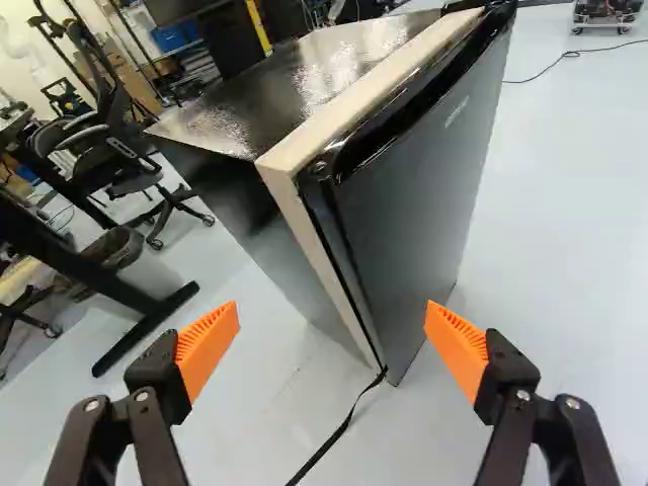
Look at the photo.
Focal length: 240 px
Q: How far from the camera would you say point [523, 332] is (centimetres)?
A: 77.0 cm.
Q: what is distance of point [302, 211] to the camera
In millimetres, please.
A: 231 mm.
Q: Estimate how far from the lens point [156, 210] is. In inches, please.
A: 67.5 in.
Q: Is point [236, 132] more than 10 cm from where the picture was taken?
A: Yes.
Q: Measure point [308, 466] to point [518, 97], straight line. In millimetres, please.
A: 2328 mm.
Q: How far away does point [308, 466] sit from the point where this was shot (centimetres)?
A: 69.5 cm.
